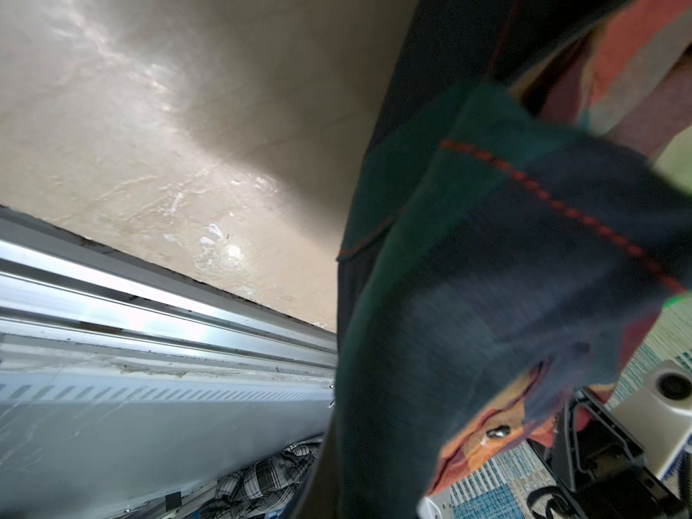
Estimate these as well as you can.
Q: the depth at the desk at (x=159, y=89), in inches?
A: About 3.8 inches.
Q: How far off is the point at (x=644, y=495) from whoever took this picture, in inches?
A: About 8.3 inches.
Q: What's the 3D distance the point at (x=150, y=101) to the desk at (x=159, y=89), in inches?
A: About 0.2 inches.
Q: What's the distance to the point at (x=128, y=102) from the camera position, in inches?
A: About 3.8 inches.
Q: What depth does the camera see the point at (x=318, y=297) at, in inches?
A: About 9.3 inches.
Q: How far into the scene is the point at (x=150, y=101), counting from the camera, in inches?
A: About 3.9 inches.
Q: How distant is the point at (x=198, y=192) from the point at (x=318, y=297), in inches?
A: About 5.0 inches.
